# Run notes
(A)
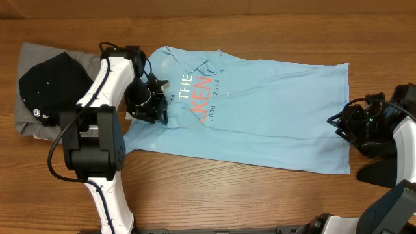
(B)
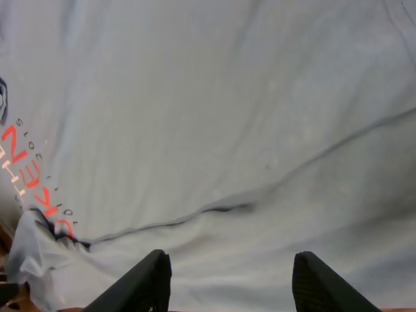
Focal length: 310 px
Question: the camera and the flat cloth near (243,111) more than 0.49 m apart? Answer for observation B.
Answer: no

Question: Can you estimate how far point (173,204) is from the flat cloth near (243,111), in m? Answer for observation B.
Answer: 0.119 m

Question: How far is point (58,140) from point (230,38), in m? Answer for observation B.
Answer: 0.254 m

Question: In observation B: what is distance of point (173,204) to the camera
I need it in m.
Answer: 0.281 m

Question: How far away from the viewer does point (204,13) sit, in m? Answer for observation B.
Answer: 0.197 m

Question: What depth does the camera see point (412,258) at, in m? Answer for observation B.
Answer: 0.172 m

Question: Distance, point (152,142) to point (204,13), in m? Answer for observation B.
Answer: 0.116 m

